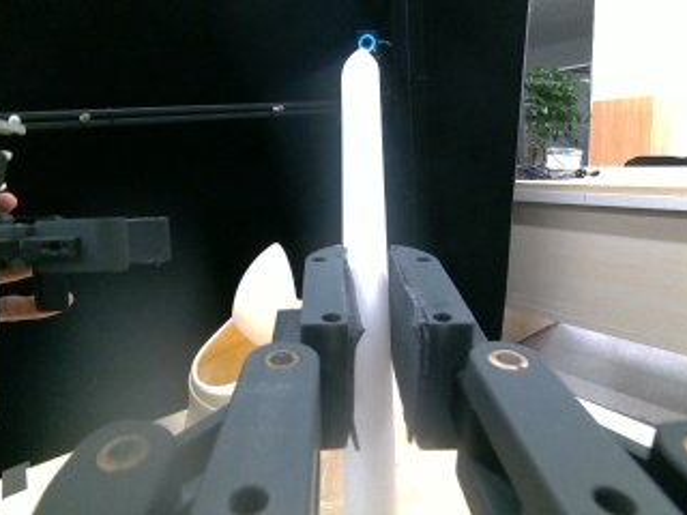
1. camera to the surface at (387, 413) distance pls
It's about 10.4 cm away.
2. camera to the surface at (499, 267) distance pls
It's about 141.7 cm away.
3. camera to the surface at (106, 301) distance pls
It's about 118.3 cm away.
4. camera to the surface at (56, 325) distance pls
It's about 111.9 cm away.
